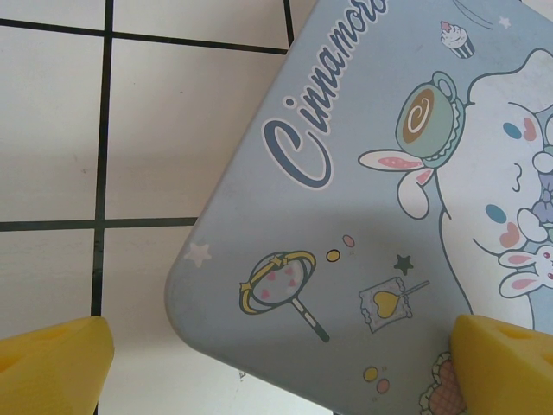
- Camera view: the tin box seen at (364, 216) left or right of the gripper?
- Right for the tin box seen at (364, 216).
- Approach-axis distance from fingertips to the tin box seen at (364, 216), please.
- Roughly 0.015 m ahead of the tips.
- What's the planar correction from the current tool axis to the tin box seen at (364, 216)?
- Move the gripper 0.023 m right and 0.029 m up.
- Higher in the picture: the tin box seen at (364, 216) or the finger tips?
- The tin box seen at (364, 216) is higher in the picture.
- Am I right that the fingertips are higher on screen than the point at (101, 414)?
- Yes.
